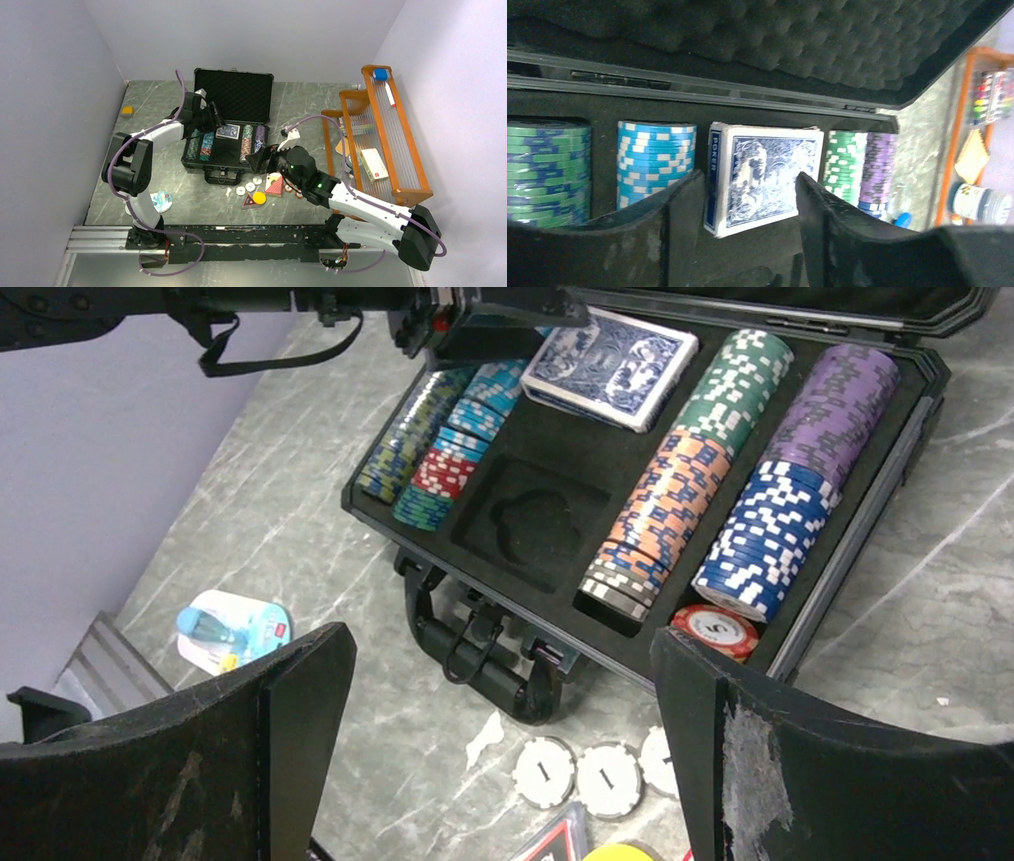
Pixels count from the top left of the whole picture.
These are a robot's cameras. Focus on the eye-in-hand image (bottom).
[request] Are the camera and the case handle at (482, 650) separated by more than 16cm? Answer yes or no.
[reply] Yes.
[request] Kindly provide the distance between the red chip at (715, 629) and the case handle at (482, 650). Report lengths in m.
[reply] 0.149
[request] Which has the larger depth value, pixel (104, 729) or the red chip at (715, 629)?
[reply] red chip at (715, 629)
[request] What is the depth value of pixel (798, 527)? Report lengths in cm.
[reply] 24.0
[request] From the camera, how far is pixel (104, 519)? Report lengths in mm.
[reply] 613
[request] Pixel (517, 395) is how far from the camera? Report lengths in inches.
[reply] 14.5
